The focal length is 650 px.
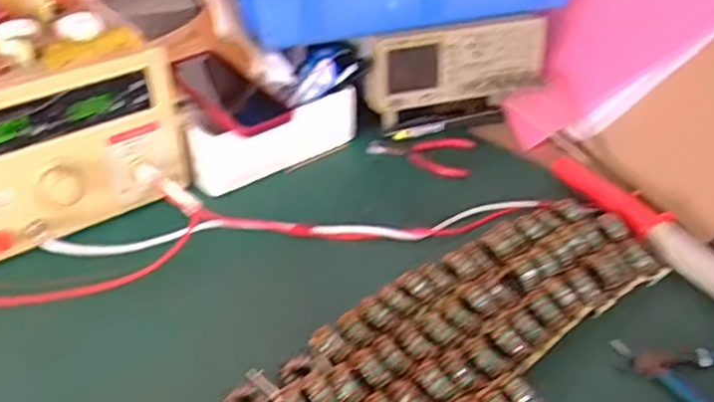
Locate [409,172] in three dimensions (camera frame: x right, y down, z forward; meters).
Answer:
(0.060, -0.031, 0.775)

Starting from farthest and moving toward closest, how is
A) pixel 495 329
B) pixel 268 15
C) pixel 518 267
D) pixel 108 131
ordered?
pixel 268 15
pixel 108 131
pixel 518 267
pixel 495 329

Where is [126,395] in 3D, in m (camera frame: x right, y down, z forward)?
(-0.274, 0.232, 0.746)

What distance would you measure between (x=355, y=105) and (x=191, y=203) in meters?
0.250

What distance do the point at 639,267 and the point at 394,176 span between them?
284 millimetres

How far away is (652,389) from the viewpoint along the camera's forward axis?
50.0cm

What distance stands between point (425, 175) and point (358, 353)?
0.325 m

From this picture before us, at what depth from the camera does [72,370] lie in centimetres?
72.7

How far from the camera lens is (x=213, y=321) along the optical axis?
0.762m

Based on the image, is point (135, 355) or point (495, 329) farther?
point (135, 355)

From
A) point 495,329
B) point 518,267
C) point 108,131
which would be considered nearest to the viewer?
point 495,329

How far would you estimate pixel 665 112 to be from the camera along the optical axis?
128.7cm

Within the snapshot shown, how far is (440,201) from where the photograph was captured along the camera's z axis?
0.765 metres

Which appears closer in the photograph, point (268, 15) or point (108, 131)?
point (108, 131)

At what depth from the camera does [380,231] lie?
646 millimetres

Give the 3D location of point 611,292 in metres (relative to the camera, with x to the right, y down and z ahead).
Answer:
(0.220, 0.081, 0.578)

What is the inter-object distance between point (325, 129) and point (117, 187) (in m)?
0.251

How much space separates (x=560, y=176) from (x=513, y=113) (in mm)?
139

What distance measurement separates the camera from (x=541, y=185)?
0.748 metres

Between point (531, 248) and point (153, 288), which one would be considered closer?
point (531, 248)

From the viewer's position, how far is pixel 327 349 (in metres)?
0.500

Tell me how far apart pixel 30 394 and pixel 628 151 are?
1.248 metres

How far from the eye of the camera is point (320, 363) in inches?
19.67
